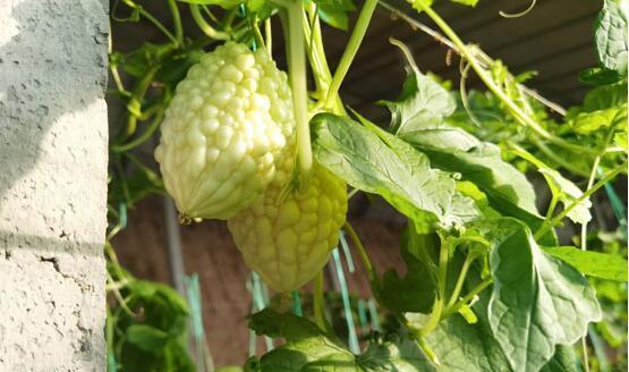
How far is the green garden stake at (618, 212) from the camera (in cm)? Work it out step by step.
Endpoints: (607, 183), (627, 241)
Real span ≈ 10.0 cm
Span in pixels = √((627 − 607)² + (241 − 183)²) = 61 px
Focal length ≈ 770 px
Distance = focal length × real span / span in pixels = 770 × 10.0 / 61 = 126.2 cm
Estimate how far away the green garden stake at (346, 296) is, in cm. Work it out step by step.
Endpoints: (337, 246), (358, 354)
Real span ≈ 17.3 cm
Span in pixels = √((358 − 337)² + (354 − 246)²) = 110 px
Distance = focal length × real span / span in pixels = 770 × 17.3 / 110 = 121.1 cm
